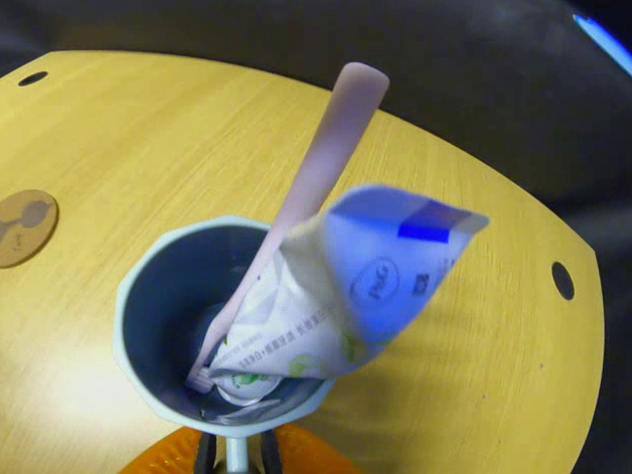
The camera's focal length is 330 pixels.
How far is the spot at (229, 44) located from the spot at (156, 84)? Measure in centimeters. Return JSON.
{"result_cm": 12.5}
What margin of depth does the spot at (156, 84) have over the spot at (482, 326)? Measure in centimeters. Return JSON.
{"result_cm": 10.5}
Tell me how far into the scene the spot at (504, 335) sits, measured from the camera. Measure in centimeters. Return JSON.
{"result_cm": 24.2}
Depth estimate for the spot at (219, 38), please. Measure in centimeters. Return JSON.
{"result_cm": 36.8}
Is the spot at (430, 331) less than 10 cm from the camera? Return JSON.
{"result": false}
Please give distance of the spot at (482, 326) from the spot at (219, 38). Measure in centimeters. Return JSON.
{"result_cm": 49.9}
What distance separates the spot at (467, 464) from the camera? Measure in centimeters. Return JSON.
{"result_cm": 16.7}
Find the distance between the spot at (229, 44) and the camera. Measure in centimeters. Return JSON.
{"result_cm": 37.7}
